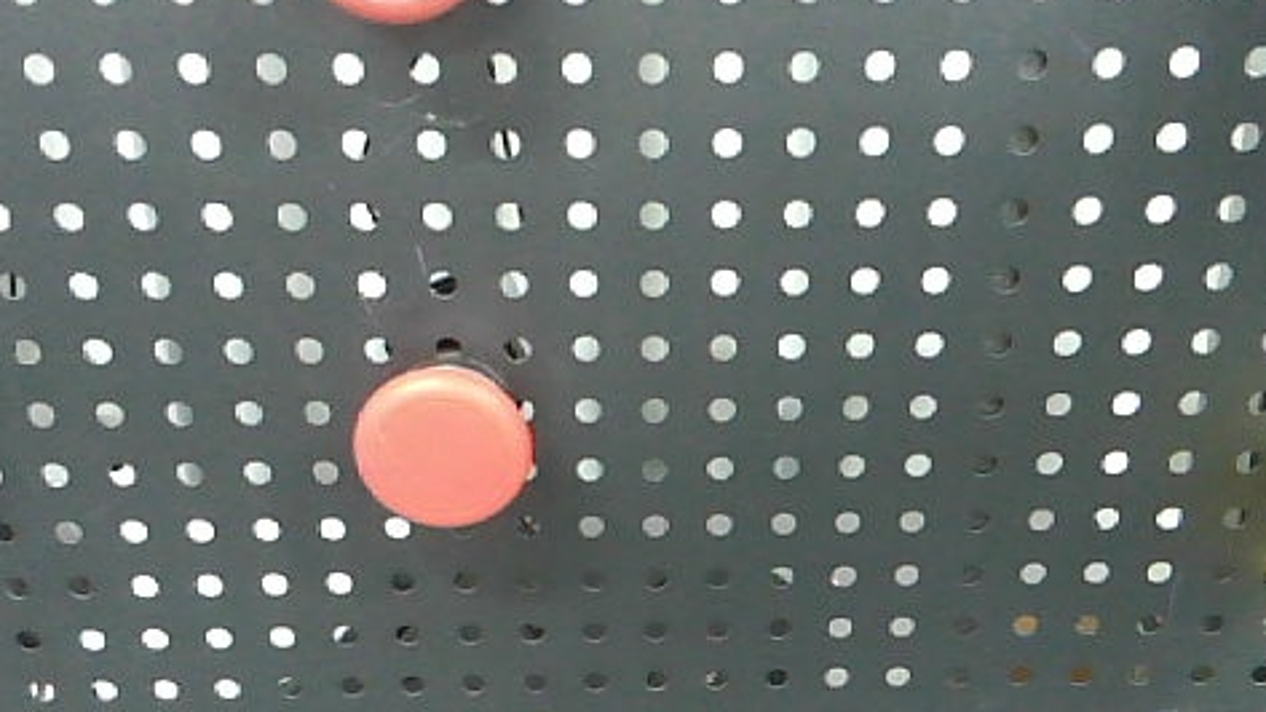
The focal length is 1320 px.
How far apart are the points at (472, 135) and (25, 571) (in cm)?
15.9
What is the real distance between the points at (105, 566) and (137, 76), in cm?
12.2
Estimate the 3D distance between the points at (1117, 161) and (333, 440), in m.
0.19
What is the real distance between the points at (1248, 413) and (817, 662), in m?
0.12
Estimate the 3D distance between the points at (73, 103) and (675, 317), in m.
0.14
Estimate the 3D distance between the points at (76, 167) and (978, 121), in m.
0.19
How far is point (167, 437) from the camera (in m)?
0.31
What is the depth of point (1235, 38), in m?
0.28
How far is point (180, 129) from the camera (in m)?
0.28
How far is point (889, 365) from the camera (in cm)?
30.4
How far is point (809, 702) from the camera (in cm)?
34.8
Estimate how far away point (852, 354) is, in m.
0.30
